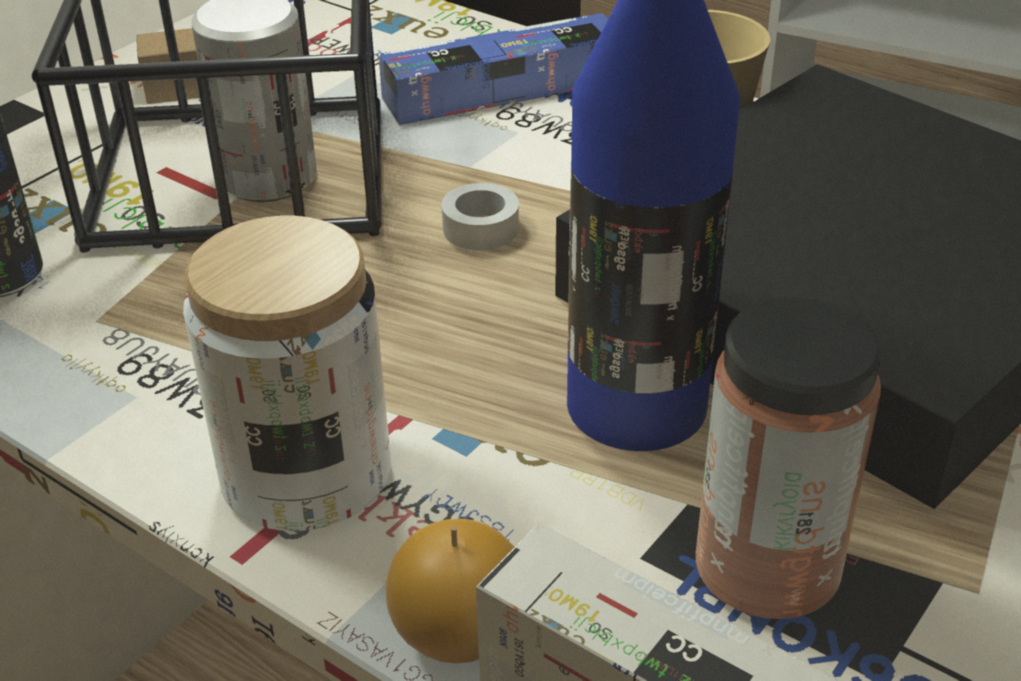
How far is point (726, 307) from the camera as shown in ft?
2.273

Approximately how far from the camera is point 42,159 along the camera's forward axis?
930 millimetres

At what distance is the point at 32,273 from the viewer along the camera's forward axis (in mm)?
806

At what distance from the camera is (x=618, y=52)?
572 millimetres

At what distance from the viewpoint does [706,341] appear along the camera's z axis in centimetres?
66.2

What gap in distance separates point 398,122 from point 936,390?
1.531 feet

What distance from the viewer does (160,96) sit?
98.8 cm

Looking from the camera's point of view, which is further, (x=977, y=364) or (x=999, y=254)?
(x=999, y=254)

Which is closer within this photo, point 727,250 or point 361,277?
point 361,277

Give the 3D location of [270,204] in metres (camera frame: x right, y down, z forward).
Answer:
(-0.159, -0.090, 0.879)

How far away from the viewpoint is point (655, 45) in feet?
1.848

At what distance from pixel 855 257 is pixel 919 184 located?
9.1 centimetres

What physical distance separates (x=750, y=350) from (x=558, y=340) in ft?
0.784

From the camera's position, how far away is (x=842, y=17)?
1741mm

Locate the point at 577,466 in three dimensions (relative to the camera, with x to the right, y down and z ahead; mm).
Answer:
(34, 65, 681)

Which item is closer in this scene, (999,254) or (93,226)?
(999,254)

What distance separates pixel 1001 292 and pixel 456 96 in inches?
16.77
